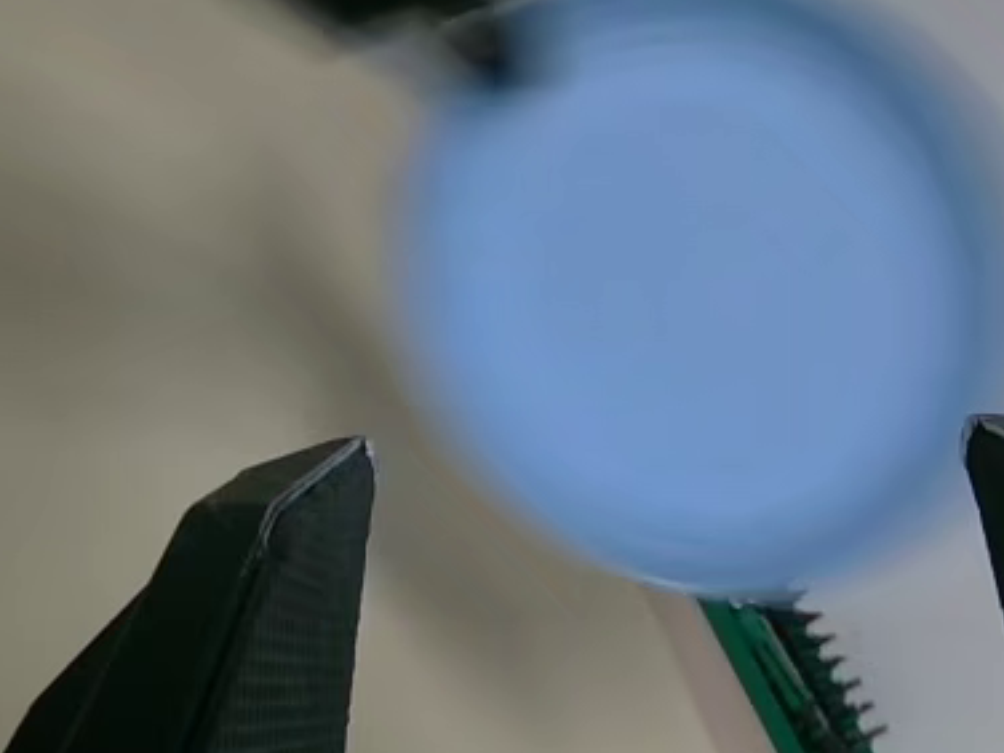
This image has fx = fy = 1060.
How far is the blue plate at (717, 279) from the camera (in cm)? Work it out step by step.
True span ≈ 17.6 cm
Endpoints: (416, 163), (989, 384)
Span in pixels = √((989 − 416)² + (384 − 163)²) = 614 px
Depth = focal length × true span ÷ span in pixels = 1060 × 17.6 ÷ 614 = 30.4 cm
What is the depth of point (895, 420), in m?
0.297
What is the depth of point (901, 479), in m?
0.294
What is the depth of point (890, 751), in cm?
65.2
